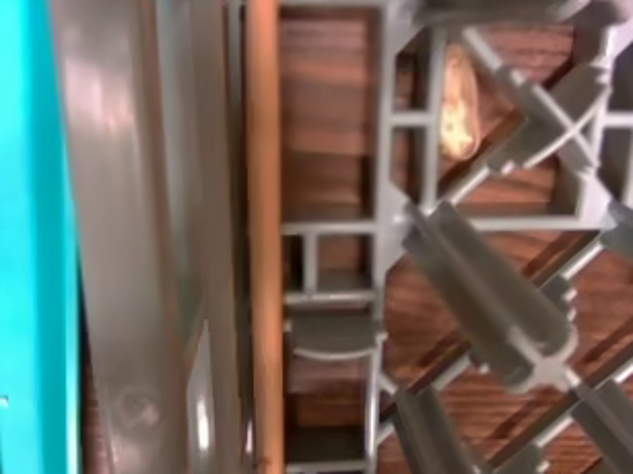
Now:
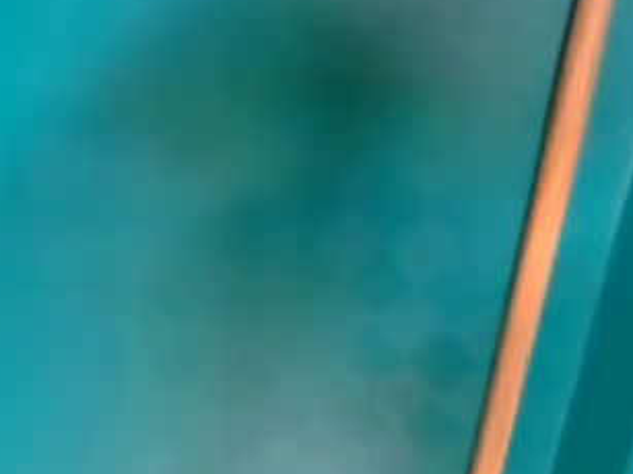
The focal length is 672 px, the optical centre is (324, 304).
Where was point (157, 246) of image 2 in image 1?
out of view
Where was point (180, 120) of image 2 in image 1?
out of view
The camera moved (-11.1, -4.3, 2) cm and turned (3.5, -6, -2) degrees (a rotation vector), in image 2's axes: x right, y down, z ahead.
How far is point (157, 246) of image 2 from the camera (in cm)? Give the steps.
In image 1: out of view, so can't triangulate
Estimated depth: about 15.0 cm
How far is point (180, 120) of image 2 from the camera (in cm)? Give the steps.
In image 1: out of view, so can't triangulate
Estimated depth: about 14.2 cm
